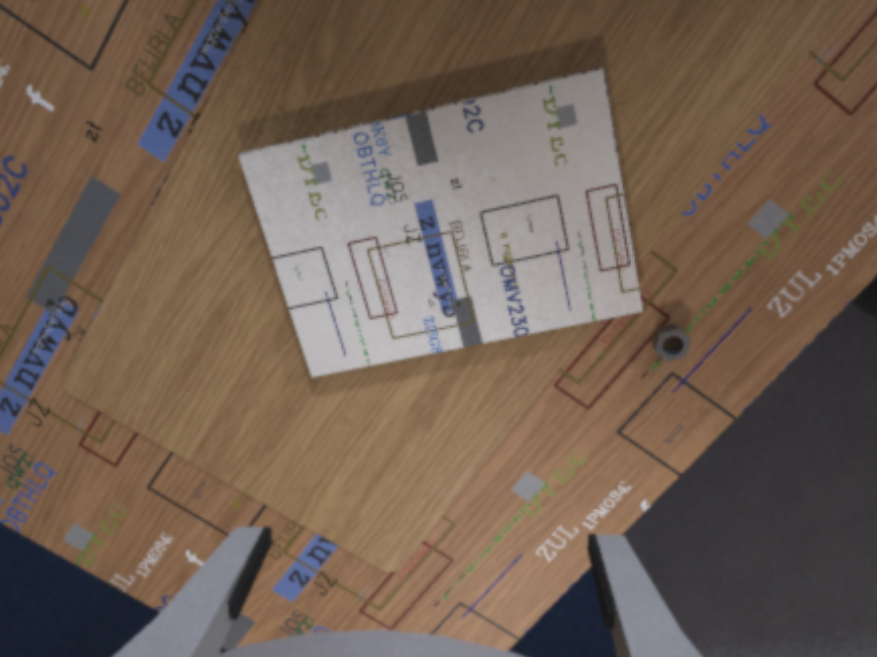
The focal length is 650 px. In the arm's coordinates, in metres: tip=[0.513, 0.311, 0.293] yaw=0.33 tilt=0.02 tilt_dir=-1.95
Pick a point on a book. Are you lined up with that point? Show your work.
Book: at (449, 225)
Where the gripper would land: (468, 247)
Gap right in the image ≈ -0.010 m
Gap up in the image ≈ 0.013 m
Image right, in the arm's axes = (cos(yaw), sin(yaw)) = (cos(0.33), sin(0.33)) = (0.946, 0.324)
Image up, in the arm's axes = (-sin(yaw), cos(yaw)) = (-0.324, 0.946)
Move = gap right × image right + gap up × image up = -0.010 × (0.946, 0.324) + 0.013 × (-0.324, 0.946) = (-0.014, 0.009) m
Goal = tip + move = (0.513, 0.311) + (-0.014, 0.009) = (0.499, 0.320) m
Distance to move = √((-0.014)² + 0.009²) = 0.017 m
Lined up (within 0.02 m)? 0.017 < 0.02, so yes
